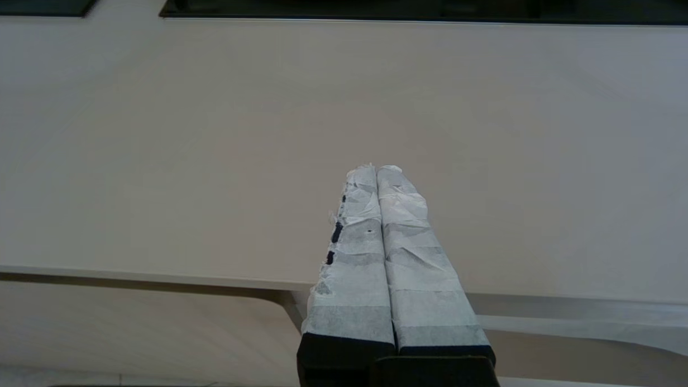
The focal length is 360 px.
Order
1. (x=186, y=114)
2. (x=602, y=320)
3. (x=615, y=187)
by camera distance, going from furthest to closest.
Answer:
(x=186, y=114) → (x=615, y=187) → (x=602, y=320)

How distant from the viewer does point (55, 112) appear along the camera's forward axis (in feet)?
1.066

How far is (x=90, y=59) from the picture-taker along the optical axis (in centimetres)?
36.2

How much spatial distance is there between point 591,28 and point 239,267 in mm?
400

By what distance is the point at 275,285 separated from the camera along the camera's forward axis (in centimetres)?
23.2

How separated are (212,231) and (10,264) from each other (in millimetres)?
137

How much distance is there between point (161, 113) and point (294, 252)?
184 mm

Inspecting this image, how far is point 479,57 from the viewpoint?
1.126 feet

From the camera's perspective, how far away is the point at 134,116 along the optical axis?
1.043 ft

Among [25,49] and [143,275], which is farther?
[25,49]

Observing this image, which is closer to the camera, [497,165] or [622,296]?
[622,296]

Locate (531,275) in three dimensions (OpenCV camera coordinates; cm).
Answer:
(12.0, 5.3, 23.0)

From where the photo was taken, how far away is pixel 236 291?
234 mm

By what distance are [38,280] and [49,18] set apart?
0.319 metres

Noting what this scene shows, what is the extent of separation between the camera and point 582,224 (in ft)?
0.813

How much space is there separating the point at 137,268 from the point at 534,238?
0.881ft

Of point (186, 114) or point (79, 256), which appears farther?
point (186, 114)

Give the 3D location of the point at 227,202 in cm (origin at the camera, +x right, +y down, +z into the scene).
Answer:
(-8.6, 0.7, 26.7)

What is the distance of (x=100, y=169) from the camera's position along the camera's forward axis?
0.946 ft

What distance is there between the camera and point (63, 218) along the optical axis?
0.265 metres

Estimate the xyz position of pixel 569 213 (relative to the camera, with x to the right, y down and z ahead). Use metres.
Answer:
(0.159, 0.014, 0.252)

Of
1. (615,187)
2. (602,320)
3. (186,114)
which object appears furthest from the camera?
(186,114)

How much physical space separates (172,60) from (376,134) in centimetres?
21.9
